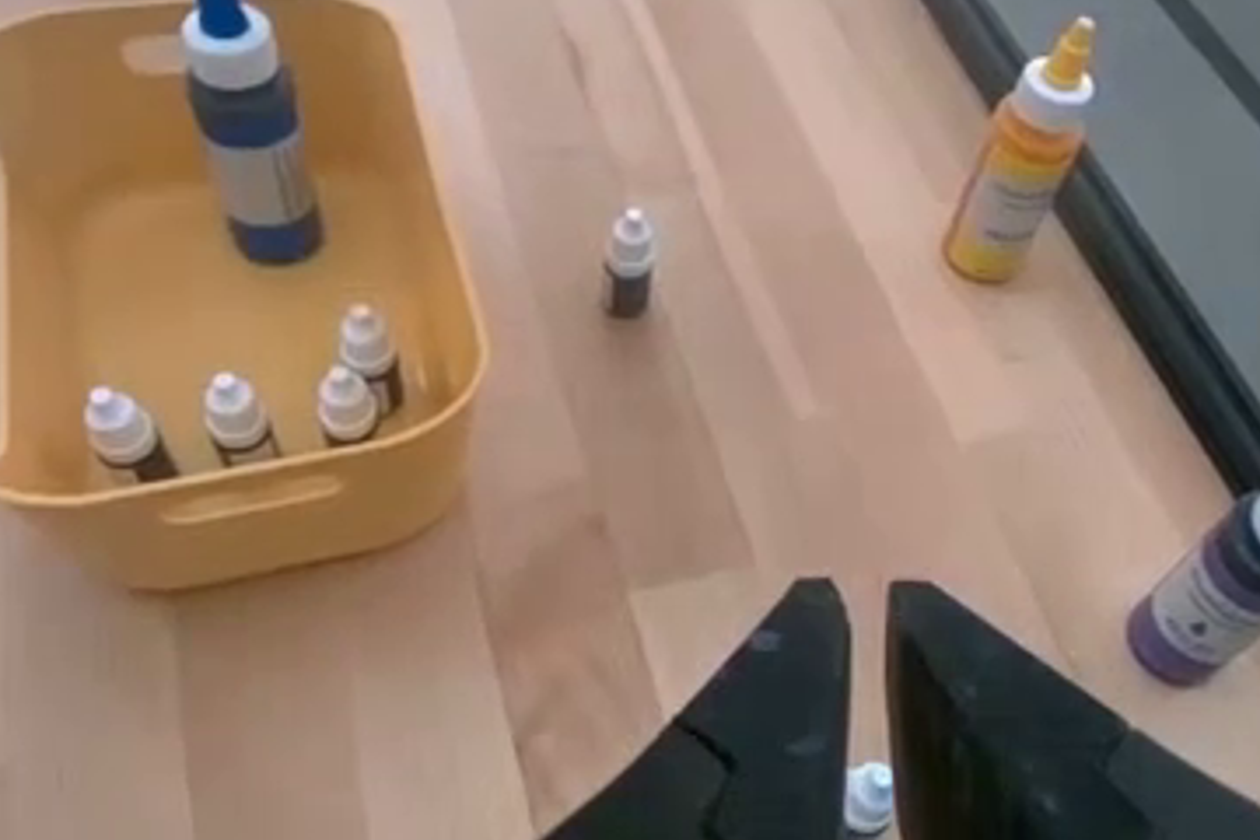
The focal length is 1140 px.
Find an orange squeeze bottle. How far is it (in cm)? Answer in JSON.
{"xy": [1023, 162], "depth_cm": 44.0}
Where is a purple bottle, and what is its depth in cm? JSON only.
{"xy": [1244, 579], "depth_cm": 34.4}
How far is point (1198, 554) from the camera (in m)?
0.364
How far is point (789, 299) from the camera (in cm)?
47.0
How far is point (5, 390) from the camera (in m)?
0.337
